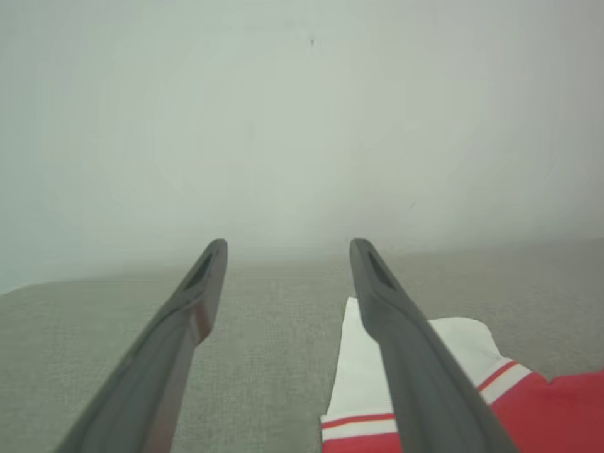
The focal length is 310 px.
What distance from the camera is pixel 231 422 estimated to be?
0.203 meters

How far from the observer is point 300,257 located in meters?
0.569

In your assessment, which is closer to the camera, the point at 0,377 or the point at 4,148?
the point at 0,377

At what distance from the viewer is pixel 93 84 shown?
39.0 cm

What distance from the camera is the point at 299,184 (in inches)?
19.97

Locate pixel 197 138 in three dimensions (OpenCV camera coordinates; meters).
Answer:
(-0.154, -0.130, 0.445)

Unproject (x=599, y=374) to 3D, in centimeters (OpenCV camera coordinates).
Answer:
(25.6, 12.7, 25.5)

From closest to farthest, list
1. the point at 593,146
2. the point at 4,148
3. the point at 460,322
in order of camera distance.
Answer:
the point at 460,322, the point at 4,148, the point at 593,146

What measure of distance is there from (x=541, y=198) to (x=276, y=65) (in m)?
0.558

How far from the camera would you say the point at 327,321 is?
299 millimetres

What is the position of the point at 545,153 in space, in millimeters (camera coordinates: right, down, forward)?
(438, -132, 560)

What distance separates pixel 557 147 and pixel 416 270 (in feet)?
1.316

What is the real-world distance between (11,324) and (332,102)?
47.4 centimetres

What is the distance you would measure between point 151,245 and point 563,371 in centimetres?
55.0

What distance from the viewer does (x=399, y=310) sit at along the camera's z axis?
78 millimetres

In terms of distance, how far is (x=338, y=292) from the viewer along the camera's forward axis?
34.4 cm

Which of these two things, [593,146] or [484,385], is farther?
[593,146]

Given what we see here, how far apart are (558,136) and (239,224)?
581 millimetres

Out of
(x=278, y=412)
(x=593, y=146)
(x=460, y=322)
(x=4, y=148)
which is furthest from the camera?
(x=593, y=146)

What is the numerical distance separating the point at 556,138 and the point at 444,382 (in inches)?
26.45

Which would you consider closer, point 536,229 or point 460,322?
point 460,322

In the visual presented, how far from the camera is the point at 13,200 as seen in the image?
1.408ft

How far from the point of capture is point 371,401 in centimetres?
22.5
